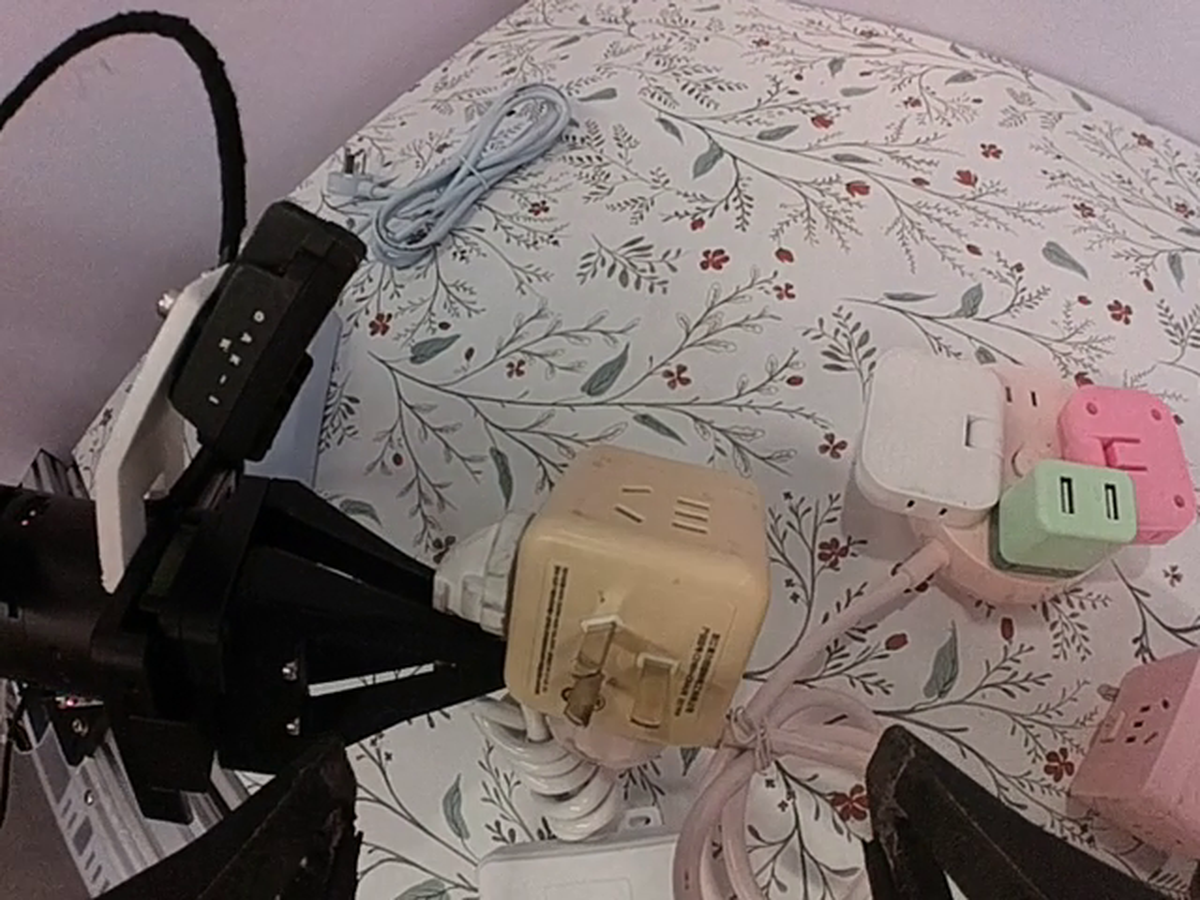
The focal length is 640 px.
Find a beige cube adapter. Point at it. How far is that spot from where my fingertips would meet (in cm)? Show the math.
Where the fingertips would meet: at (610, 776), depth ≈ 9.3 cm
Beige cube adapter: at (644, 580), depth ≈ 13.4 cm
Forward = object depth - fingertip depth = 13.4 - 9.3 = 4.1 cm
Right of the fingertips ≈ 0.8 cm
Down from the fingertips ≈ -2.4 cm
Total distance = sqrt(forward^2 + right^2 + down^2) = sqrt(4.1^2 + 0.8^2 + (-2.4)^2) = 4.8 cm
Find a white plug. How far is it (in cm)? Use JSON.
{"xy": [930, 449], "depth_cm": 20.8}
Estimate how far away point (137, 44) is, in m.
0.35
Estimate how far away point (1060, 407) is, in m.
0.22
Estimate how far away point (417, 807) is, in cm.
24.2
